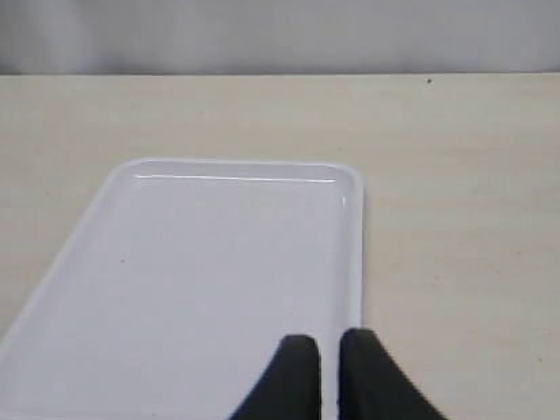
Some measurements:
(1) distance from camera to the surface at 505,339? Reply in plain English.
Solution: The image puts the surface at 505,339 at a depth of 39.5 cm.
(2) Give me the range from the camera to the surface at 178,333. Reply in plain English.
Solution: The range from the camera to the surface at 178,333 is 40.7 cm.
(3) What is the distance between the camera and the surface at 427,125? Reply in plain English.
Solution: The camera is separated from the surface at 427,125 by 64.2 cm.
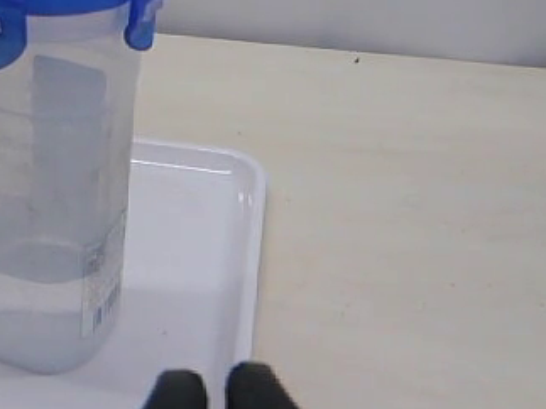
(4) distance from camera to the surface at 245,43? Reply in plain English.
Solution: The image puts the surface at 245,43 at a depth of 73.5 cm.
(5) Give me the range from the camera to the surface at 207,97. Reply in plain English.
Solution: The range from the camera to the surface at 207,97 is 63.5 cm.
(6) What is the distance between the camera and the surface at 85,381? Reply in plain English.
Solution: The camera is separated from the surface at 85,381 by 36.8 cm.
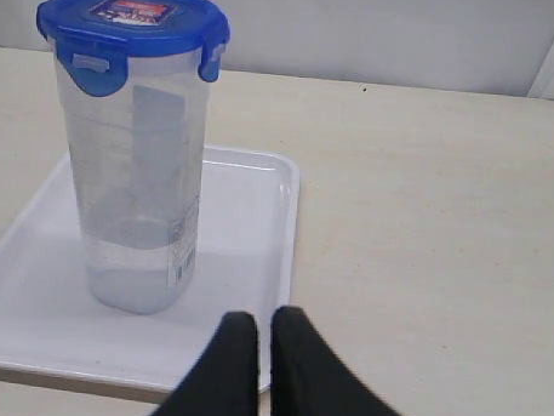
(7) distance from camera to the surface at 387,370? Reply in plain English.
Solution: The image puts the surface at 387,370 at a depth of 36.3 cm.
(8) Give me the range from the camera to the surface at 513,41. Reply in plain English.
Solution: The range from the camera to the surface at 513,41 is 70.5 cm.
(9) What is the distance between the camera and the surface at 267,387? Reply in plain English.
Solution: The camera is separated from the surface at 267,387 by 11.5 cm.
